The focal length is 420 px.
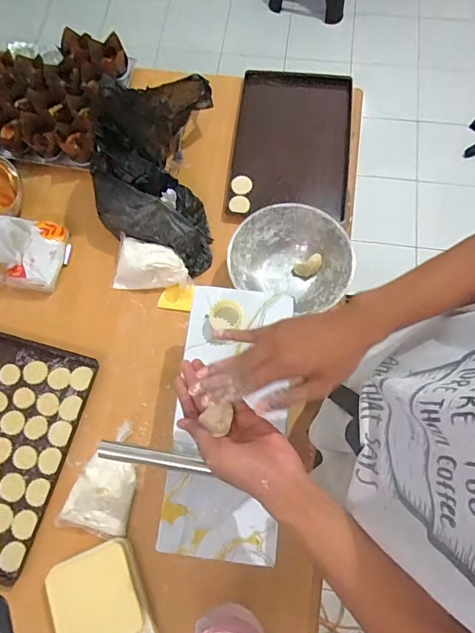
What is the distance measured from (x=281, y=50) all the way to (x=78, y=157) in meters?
1.46

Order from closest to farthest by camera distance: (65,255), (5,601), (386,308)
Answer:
(386,308) < (5,601) < (65,255)

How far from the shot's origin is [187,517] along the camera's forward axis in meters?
0.56

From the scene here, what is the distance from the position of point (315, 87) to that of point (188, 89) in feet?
0.97

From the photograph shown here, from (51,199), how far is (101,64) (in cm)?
31.6

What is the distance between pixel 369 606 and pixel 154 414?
1.566ft

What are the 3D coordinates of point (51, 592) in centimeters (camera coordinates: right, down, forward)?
(-28.4, 42.0, 63.8)

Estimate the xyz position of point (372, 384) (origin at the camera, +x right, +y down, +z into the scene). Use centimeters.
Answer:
(13.7, 6.9, 42.5)

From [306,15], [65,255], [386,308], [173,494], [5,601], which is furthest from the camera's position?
[306,15]

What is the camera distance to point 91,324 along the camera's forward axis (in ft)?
2.59

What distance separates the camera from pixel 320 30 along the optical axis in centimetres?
187.4

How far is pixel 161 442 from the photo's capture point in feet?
2.38

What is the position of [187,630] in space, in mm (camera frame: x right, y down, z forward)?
(-76, 481, 642)

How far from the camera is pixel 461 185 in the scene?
5.564ft

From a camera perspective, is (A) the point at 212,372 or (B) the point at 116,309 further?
(B) the point at 116,309

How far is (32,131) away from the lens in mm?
835

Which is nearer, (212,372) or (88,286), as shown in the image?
(212,372)

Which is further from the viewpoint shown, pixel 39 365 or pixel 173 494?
pixel 39 365

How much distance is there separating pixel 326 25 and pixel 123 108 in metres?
1.57

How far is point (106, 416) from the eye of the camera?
743 millimetres

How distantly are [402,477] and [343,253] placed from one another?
46.9 cm

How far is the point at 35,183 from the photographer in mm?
869

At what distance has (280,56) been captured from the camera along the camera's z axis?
6.295ft
